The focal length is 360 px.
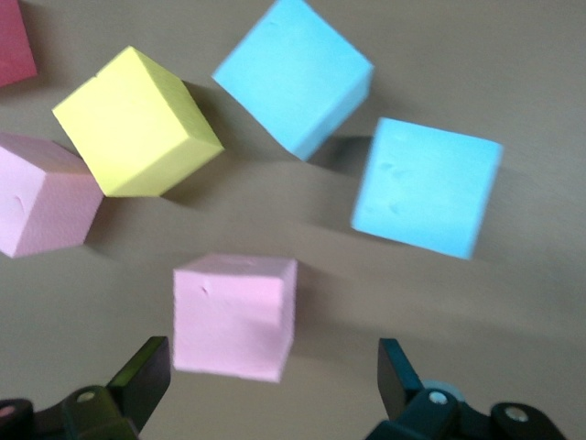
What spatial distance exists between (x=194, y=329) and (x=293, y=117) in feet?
0.43

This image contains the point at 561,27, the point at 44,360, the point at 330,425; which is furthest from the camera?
the point at 44,360

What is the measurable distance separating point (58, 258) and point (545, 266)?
35.7 cm

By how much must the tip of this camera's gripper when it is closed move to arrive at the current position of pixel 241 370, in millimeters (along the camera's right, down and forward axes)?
(-21, 21, 37)

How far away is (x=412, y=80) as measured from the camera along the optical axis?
0.23 metres

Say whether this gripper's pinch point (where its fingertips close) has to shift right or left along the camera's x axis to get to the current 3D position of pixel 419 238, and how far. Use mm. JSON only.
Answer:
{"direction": "right", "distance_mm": 74}

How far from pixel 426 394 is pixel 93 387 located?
10.3 cm

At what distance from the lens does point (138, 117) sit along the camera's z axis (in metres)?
0.20

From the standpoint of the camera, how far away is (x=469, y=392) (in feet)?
0.80

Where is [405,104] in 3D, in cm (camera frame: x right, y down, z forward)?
(7.2, -7.9, 23.4)

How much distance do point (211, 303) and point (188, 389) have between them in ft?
0.39

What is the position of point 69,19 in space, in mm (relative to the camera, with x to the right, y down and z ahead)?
(-170, -153, 264)

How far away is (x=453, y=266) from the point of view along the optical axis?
0.24 m

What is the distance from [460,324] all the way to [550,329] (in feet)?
0.19

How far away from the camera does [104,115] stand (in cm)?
20.1

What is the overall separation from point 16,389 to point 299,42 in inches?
13.92

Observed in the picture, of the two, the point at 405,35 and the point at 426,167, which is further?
the point at 405,35

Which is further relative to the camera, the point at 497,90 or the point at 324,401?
the point at 324,401

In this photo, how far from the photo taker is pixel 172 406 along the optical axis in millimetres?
278

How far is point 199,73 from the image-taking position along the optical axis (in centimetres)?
25.2

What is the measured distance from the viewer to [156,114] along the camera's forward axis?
0.645 ft

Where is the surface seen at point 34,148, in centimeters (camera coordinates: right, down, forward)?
(-17.6, -5.0, 23.7)

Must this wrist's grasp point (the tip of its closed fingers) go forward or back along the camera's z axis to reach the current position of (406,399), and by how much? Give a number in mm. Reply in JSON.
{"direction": "back", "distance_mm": 52}

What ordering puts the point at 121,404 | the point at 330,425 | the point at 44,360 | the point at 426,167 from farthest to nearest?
the point at 44,360
the point at 330,425
the point at 426,167
the point at 121,404

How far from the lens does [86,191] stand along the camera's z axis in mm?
250

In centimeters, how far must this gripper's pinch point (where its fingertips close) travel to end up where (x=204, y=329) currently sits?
5.7
